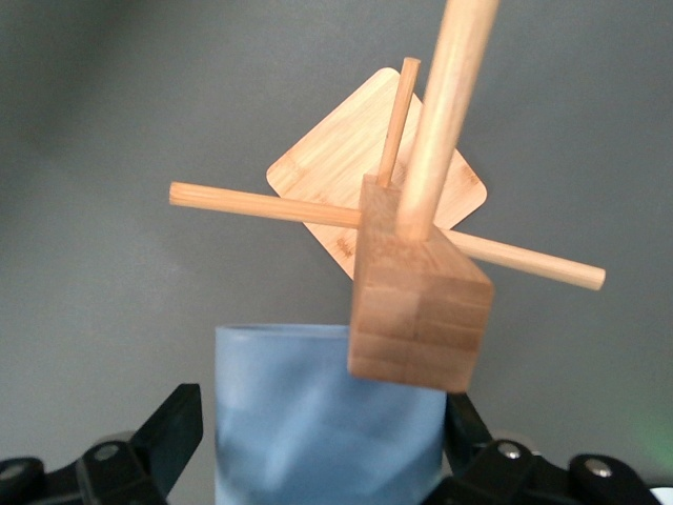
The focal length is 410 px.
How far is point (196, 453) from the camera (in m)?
0.499
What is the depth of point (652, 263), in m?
0.416
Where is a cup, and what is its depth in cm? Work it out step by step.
Position in the image: (305, 431)
Edges: (216, 414), (444, 414)
Size in the image = 444 - 216 = 228 px
Physical size ~ 7.1 cm
Depth = focal length * physical size / size in the image = 410 * 7.1 / 228 = 12.8 cm
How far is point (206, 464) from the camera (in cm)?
50.2
